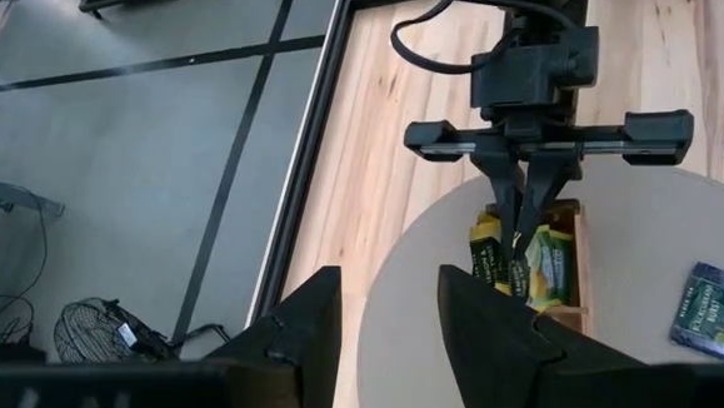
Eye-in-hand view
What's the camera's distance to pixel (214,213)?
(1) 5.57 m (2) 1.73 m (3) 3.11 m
(2)
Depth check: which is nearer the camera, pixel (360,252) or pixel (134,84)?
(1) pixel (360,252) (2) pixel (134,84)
(1)
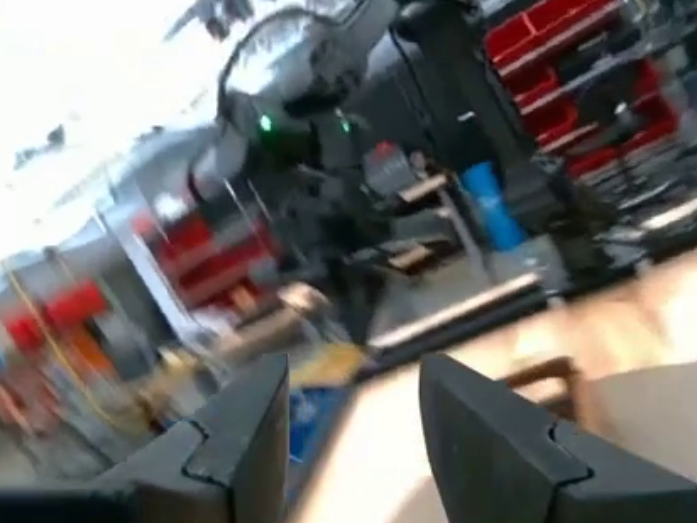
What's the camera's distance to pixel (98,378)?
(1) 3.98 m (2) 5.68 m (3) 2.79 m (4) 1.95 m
(3)
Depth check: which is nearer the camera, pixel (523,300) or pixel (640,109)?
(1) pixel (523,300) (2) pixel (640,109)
(1)
